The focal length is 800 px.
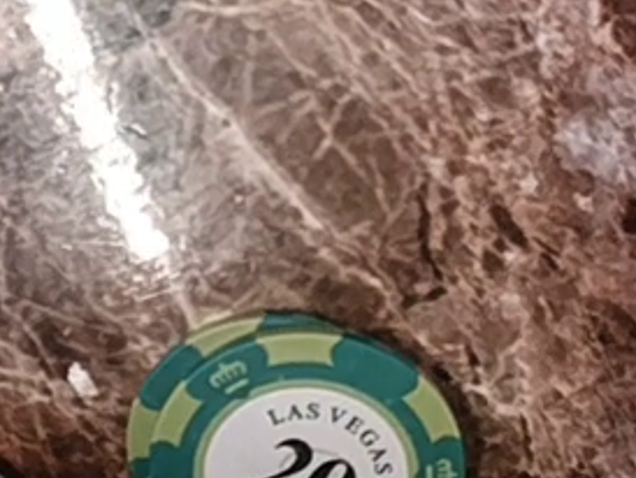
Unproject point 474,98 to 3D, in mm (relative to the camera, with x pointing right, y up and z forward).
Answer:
(19, 16, 92)

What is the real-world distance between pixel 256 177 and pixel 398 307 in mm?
24

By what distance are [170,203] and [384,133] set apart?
2.7 cm

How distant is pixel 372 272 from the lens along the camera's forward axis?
0.318 ft

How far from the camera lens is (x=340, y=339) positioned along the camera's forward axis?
9.5 centimetres

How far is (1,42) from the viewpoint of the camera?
0.303ft

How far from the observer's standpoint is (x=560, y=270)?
0.315 ft

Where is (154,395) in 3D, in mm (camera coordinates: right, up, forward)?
(-20, -20, 98)

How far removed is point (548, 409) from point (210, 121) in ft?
0.187

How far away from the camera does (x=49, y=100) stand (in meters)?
0.094

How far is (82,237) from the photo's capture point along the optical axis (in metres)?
0.097

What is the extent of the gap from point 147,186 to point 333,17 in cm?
3.0

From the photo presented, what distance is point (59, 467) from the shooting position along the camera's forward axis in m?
0.106

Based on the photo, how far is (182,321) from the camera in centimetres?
10.0

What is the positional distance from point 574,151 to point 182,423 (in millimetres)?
59

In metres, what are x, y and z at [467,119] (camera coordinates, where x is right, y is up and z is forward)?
(0.018, 0.014, 0.092)

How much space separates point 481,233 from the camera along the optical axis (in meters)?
0.095
